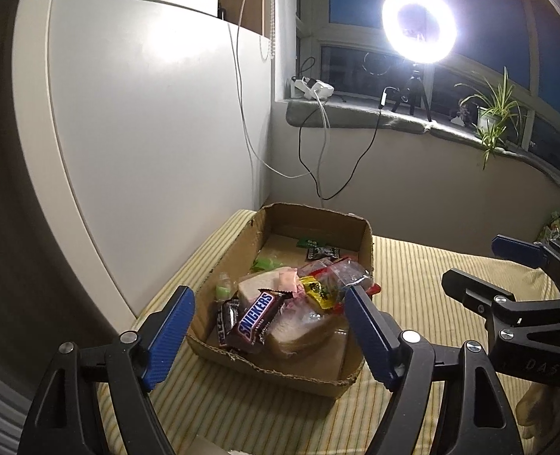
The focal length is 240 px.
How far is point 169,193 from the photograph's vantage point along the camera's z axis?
1.043 ft

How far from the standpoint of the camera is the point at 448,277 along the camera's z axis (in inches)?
4.75

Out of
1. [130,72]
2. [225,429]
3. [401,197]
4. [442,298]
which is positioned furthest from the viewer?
[401,197]

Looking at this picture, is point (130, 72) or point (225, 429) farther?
point (130, 72)

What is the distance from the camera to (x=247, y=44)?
1.376 ft

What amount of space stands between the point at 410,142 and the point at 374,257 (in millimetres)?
434

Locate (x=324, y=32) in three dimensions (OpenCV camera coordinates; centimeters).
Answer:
(26.6, -109.9, 100.0)

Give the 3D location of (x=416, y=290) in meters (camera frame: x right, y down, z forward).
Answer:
(0.208, 0.096, 0.314)

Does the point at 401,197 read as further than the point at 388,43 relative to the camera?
No

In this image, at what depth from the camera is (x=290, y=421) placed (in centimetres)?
17.3

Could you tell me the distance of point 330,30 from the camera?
0.988 metres

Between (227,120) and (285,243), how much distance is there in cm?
26.7

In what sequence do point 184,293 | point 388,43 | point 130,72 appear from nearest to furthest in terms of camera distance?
point 184,293, point 130,72, point 388,43

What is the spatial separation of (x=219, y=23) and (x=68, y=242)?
41.9 centimetres

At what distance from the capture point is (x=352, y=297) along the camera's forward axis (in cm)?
10.5

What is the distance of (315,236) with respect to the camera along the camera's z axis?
1.291ft

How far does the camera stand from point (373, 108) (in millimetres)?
634

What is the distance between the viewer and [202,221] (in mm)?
427

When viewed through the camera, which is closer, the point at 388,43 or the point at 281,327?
the point at 281,327

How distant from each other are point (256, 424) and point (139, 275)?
0.769 feet

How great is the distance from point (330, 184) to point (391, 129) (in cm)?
26.3

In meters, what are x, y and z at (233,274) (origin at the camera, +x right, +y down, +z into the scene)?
(-0.060, 0.060, 0.298)

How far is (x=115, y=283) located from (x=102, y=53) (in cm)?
26.2
